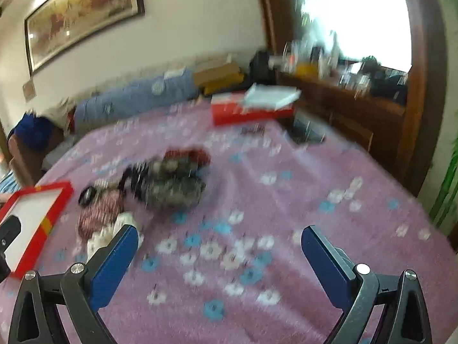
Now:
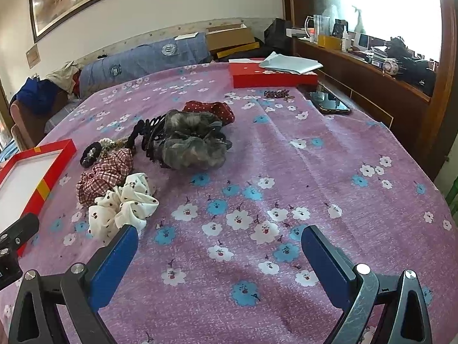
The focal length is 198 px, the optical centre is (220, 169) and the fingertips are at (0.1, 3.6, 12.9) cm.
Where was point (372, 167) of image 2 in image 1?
[340, 193]
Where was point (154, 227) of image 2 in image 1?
[141, 258]
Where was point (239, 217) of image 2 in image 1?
[211, 248]
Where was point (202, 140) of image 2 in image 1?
[180, 183]
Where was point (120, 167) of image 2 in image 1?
[112, 207]
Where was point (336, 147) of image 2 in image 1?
[305, 178]
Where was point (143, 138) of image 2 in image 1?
[131, 182]
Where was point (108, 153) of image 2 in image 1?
[102, 195]
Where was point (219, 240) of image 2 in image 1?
[193, 268]
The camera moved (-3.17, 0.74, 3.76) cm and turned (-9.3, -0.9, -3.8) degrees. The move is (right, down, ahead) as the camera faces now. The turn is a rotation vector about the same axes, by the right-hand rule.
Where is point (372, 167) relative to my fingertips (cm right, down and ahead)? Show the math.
In image 1: (340, 193)
Lens distortion: too large to triangulate
Estimated depth ≈ 22.0 cm
Right of the camera ≈ 21.8 cm
Down from the camera ≈ -0.2 cm
Offset = (right, down, depth) - fingertips = (21.8, -0.2, 22.0) - (0.1, 3.6, 12.9) = (21.7, -3.8, 9.1) cm
Would closing now pinch that exact spot? no
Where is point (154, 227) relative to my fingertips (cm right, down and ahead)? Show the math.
In image 1: (141, 258)
Lens distortion: too large to triangulate
Estimated depth ≈ 19.2 cm
Right of the camera ≈ -6.9 cm
Down from the camera ≈ 6.1 cm
Offset = (right, down, depth) - fingertips = (-6.9, 6.1, 19.2) - (0.1, 3.6, 12.9) = (-7.0, 2.5, 6.3) cm
Would closing now pinch that exact spot? no
